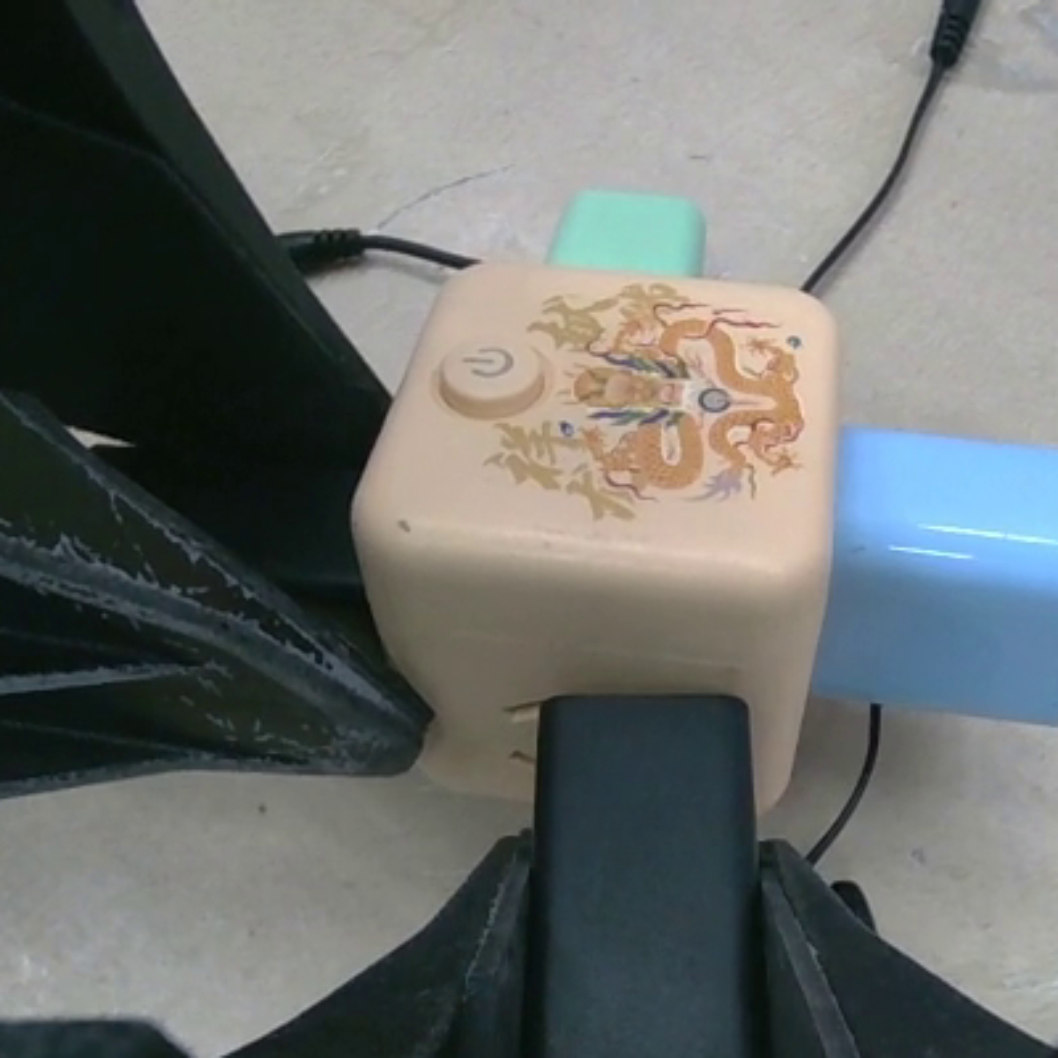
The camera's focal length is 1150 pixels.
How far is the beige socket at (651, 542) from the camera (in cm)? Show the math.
Physical size ≈ 5.4 cm
Endpoints: (352, 516), (829, 558)
Size in the image = √((829 − 352)² + (558 − 516)²) = 479 px
Distance from the camera = focal length × physical size ÷ size in the image = 1150 × 5.4 ÷ 479 = 13.0 cm
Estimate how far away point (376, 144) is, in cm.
25.2
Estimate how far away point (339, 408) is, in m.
0.156
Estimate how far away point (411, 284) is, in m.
0.243
